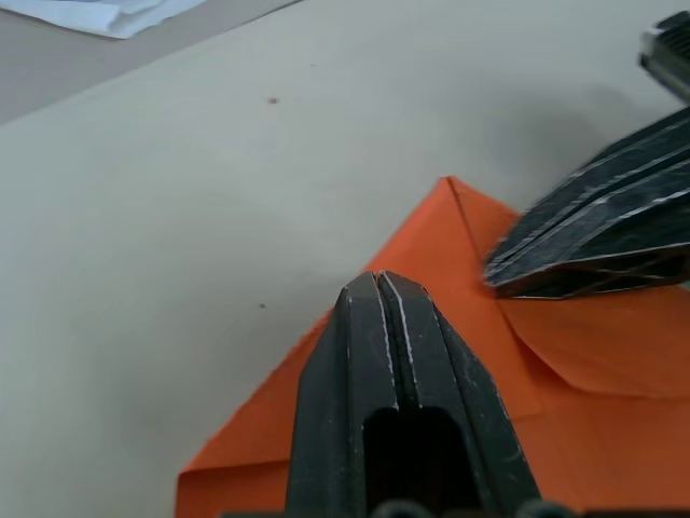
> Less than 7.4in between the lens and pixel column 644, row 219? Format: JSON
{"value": true}
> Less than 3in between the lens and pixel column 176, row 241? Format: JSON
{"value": false}
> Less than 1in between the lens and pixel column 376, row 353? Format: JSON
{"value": false}
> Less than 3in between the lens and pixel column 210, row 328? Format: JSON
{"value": false}
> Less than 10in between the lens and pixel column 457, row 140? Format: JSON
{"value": true}
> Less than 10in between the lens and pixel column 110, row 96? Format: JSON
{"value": true}
